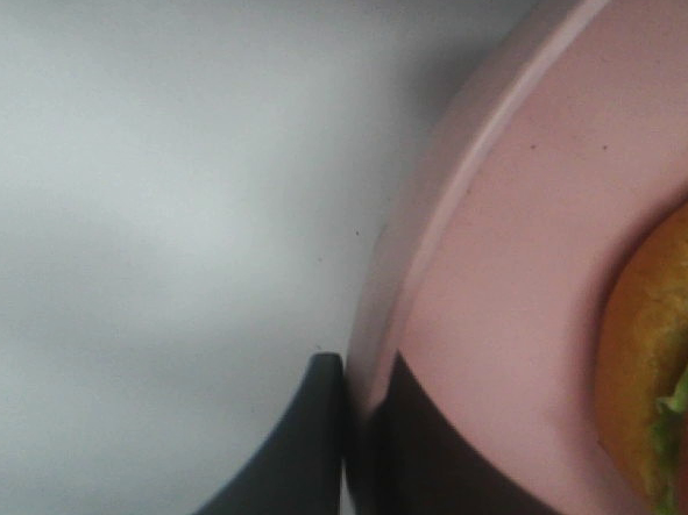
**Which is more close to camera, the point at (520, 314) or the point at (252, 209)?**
point at (520, 314)

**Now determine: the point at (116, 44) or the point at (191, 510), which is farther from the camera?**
point at (191, 510)

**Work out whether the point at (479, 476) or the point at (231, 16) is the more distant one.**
point at (231, 16)

